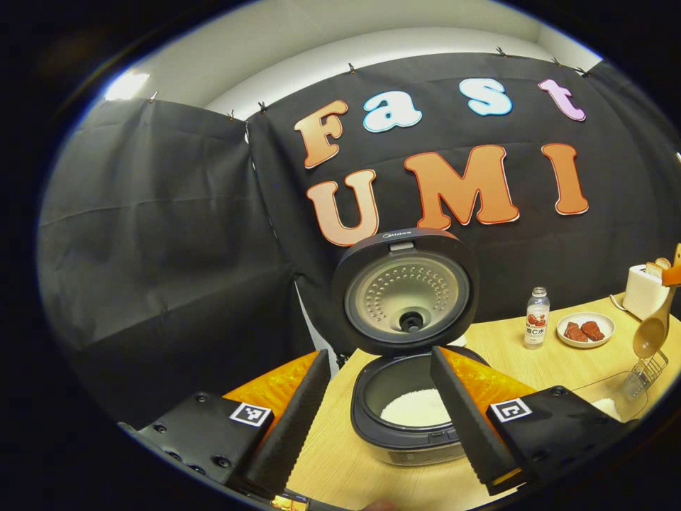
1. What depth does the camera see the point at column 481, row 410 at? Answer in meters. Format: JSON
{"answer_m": 0.06}
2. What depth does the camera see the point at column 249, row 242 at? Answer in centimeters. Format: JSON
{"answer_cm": 93}
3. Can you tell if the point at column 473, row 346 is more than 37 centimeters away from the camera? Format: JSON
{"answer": true}
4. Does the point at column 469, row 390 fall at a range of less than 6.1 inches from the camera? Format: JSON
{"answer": true}
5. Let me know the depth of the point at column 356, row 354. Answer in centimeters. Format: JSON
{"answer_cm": 69}
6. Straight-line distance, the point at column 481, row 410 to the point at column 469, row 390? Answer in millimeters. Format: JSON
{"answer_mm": 19}
